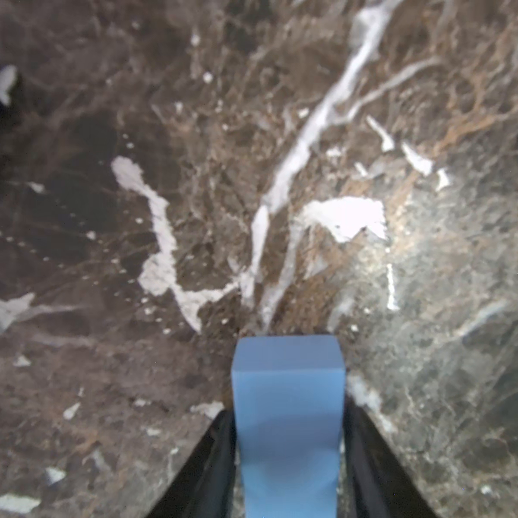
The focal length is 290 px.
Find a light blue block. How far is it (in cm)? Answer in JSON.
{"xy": [287, 371], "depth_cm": 7.3}
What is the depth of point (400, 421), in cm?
9.9
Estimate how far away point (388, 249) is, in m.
0.079
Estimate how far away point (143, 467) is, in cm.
10.2
